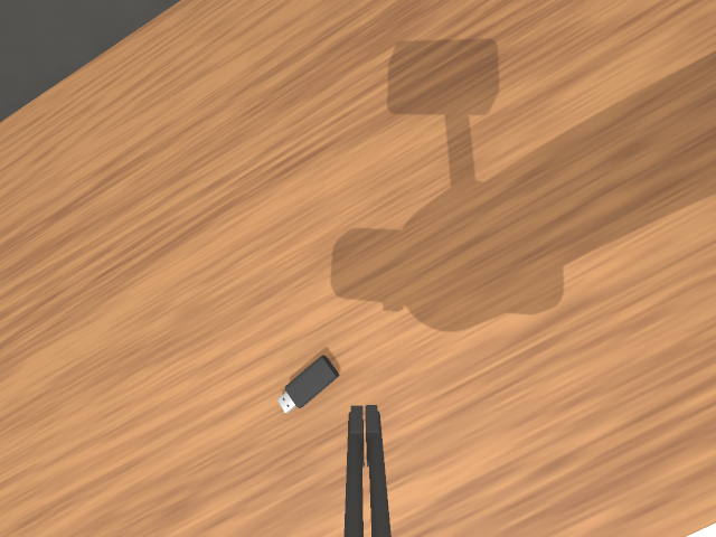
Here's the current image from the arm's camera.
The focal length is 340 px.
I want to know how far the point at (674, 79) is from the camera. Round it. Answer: 23 centimetres
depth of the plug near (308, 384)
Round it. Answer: 23 centimetres
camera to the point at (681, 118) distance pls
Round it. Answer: 23 centimetres
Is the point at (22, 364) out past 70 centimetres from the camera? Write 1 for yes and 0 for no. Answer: 0
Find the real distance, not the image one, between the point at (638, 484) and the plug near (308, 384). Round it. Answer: 20 centimetres
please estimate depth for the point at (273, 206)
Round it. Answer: 28 centimetres
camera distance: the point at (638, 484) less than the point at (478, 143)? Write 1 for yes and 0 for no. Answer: 1
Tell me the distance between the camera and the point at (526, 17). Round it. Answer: 27 centimetres
